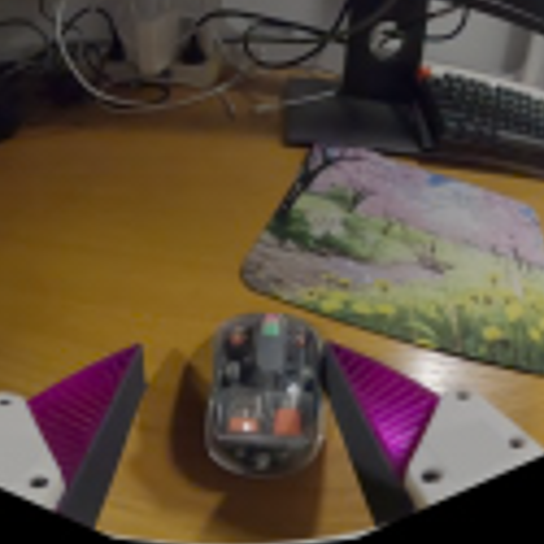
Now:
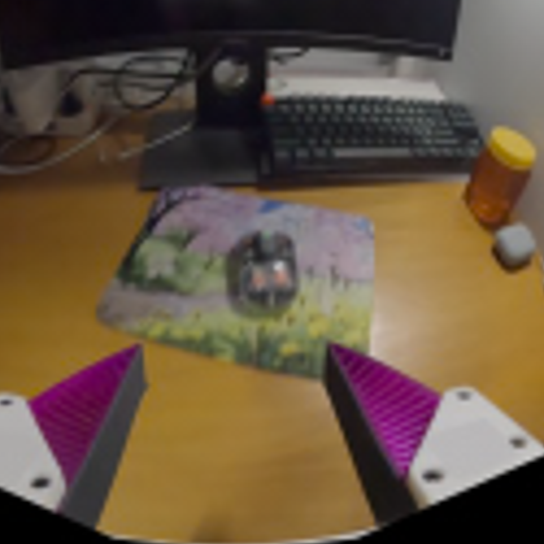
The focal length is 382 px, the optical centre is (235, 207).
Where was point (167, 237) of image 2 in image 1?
[329, 195]
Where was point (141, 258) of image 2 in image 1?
[300, 214]
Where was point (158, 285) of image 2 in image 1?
[328, 246]
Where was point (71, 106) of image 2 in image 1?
[194, 54]
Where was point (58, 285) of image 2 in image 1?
[183, 233]
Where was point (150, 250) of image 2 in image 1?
[310, 206]
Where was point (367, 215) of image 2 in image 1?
[528, 204]
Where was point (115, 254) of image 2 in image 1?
[264, 206]
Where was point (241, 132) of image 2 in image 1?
[390, 106]
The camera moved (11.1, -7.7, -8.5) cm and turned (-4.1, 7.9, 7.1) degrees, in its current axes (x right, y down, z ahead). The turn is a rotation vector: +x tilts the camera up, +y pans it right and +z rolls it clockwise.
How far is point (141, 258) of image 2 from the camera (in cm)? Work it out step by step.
Match in image 1: (300, 214)
Lens distortion: small
With the camera's turn undone = (300, 214) rotated by (4.1, -7.9, -7.1) degrees = (246, 182)
Parallax in x = 246 − 141 = 105 px
Pixels from centre = 246 − 235 = 11 px
Depth = (focal length × move right − pixels from centre × move ahead) / parallax = (382 × 11.1 − 11 × (-8.5)) / 105 = (4240.2 − (-93.5)) / 105 = 4333.7 / 105 = 41.3 cm
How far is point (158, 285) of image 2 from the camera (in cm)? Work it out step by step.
Match in image 1: (328, 246)
Lens distortion: small
With the camera's turn undone = (328, 246) rotated by (4.1, -7.9, -7.1) degrees = (276, 210)
Parallax in x = 276 − 158 = 118 px
Pixels from centre = 276 − 235 = 41 px
Depth = (focal length × move right − pixels from centre × move ahead) / parallax = (382 × 11.1 − 41 × (-8.5)) / 118 = (4240.2 − (-348.5)) / 118 = 4588.7 / 118 = 38.9 cm
